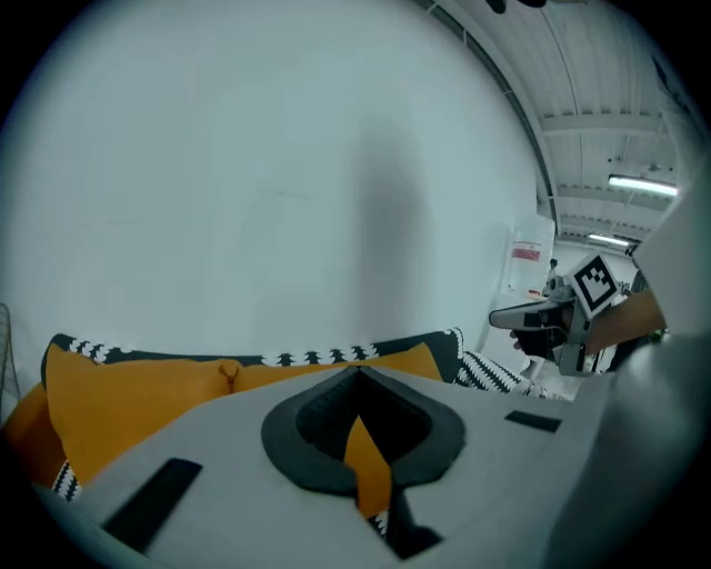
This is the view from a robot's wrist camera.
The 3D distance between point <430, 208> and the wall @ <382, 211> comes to 7.9 inches.
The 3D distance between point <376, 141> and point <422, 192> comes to 8.4 inches.
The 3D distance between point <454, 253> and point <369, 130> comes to 21.1 inches.
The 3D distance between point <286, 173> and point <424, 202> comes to 16.5 inches.
